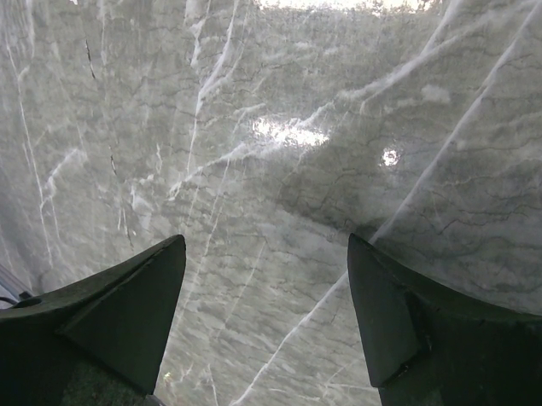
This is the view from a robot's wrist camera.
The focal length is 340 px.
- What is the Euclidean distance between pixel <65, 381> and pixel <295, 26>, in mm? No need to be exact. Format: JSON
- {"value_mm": 128}
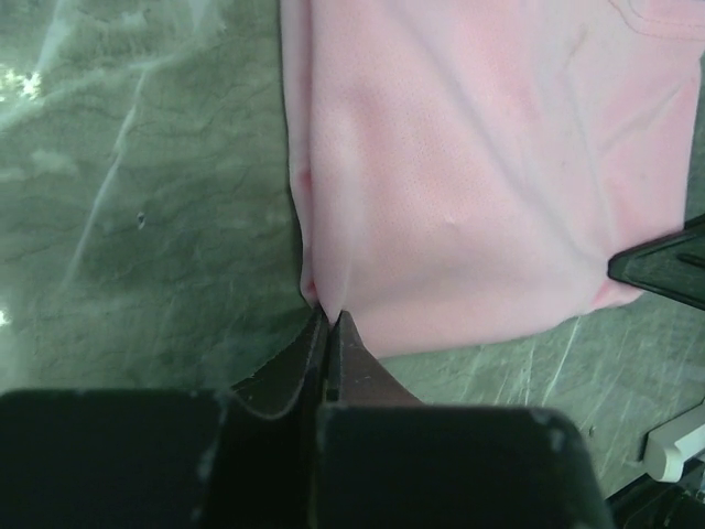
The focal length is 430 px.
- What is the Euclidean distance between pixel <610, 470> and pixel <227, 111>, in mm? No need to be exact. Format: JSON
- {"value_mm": 387}
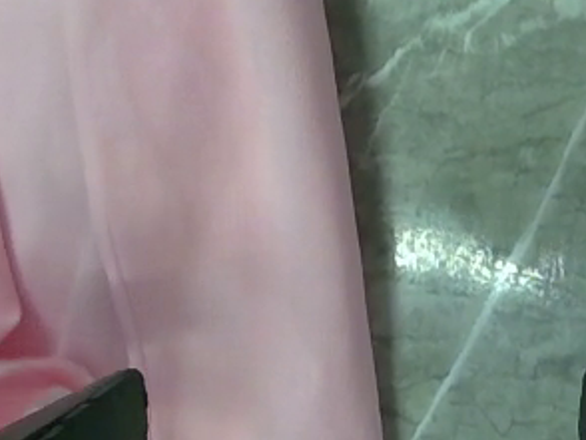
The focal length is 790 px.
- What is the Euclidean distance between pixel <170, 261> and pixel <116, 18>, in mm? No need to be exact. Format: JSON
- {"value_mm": 70}
